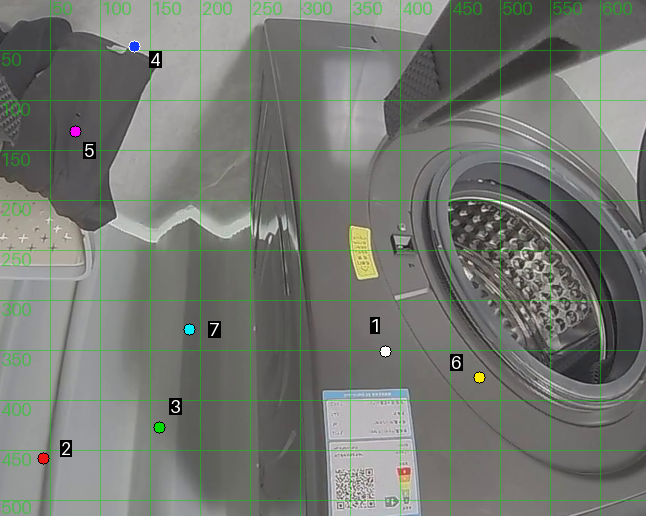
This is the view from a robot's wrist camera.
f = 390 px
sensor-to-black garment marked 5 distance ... 39.0 cm
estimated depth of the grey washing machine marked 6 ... 32.0 cm
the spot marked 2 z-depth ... 63.0 cm
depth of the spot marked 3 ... 67.5 cm
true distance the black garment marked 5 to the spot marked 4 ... 29.9 cm
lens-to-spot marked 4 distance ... 59.1 cm
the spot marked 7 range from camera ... 80.3 cm
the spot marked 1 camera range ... 30.4 cm
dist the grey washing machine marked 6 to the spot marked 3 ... 62.2 cm
